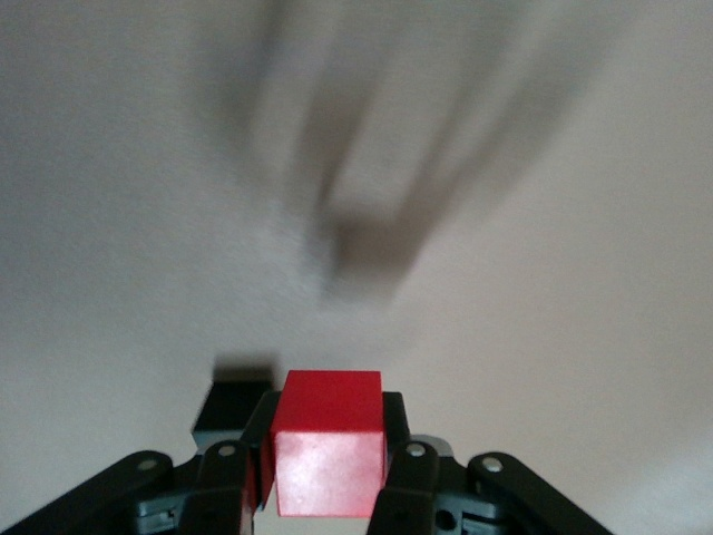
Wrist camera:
Could you estimate how far the red cube located at (329, 444) is from the camera?
[A] 2 inches
[B] 5 inches

[B]

How far does the camera sit from the black cube located at (231, 410)?
[A] 8 inches
[B] 4 inches

[A]

Which one is closer to the lens, point (452, 378) or point (412, 191), in this image?
[A] point (412, 191)
[B] point (452, 378)

[A]

I'd like the distance from the camera to point (246, 490).
[A] 35 inches
[B] 17 inches
[C] 8 inches
[D] 4 inches

[D]

How far from the camera would you say point (486, 175) is?
[A] 7 inches
[B] 14 inches

[A]

Point (491, 147) is how far from the camera?
[A] 20 inches
[B] 7 inches
[C] 34 inches
[D] 11 inches

[B]

